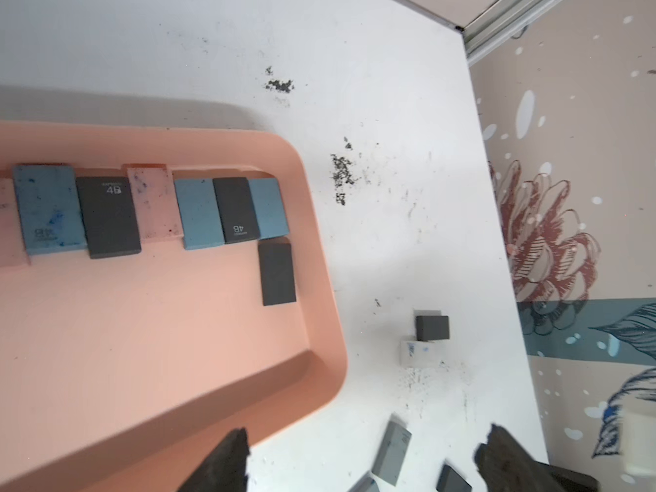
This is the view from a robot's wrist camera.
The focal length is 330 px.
Query: Tap the dark eraser at (276, 272) on its right side, camera view. Does the dark eraser at (276, 272) end up farther or closer, relative to the black eraser at (113, 238)?
Result: closer
Query: To shift the view from the dark eraser at (276, 272) toward the black eraser at (113, 238), should the camera pan right or left?
Result: left
Query: Suppose the blue-stained grey eraser at (195, 190) got nudged directly away from the blue eraser at (47, 196). Would it move to the left or right in the image?
Result: right
Query: For the blue-stained grey eraser at (195, 190) to come early in a sideways sweep across the picture, which side should the sweep start on, right or left?
Result: left
